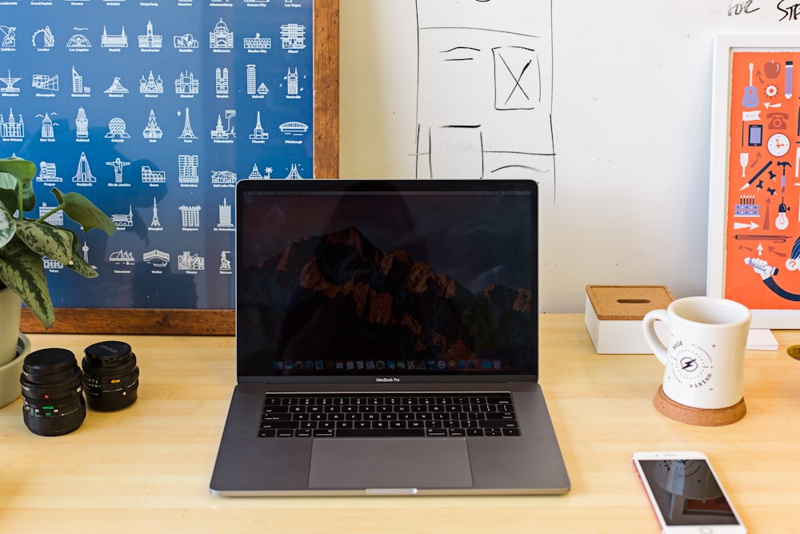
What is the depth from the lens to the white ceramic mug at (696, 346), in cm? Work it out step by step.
Opposite edges: (696, 296), (696, 408)
Physical size across the view: about 13.4 cm
Apparent size = 408 - 296 = 112 px
Focal length: about 730 px
Distance = focal length * physical size / apparent size = 730 * 13.4 / 112 = 87.3 cm
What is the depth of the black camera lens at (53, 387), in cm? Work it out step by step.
Opposite edges: (53, 348), (53, 436)
Physical size across the view: about 10.3 cm
Apparent size = 436 - 348 = 88 px
Distance = focal length * physical size / apparent size = 730 * 10.3 / 88 = 85.4 cm
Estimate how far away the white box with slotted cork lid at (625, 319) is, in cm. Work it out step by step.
Opposite edges: (585, 299), (674, 299)
Physical size across the view: about 13.2 cm
Apparent size = 674 - 585 = 89 px
Distance = focal length * physical size / apparent size = 730 * 13.2 / 89 = 108.3 cm
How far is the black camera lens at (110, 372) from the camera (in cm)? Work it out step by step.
Opposite edges: (110, 340), (110, 411)
Physical size across the view: about 8.9 cm
Apparent size = 411 - 340 = 71 px
Distance = focal length * physical size / apparent size = 730 * 8.9 / 71 = 91.5 cm
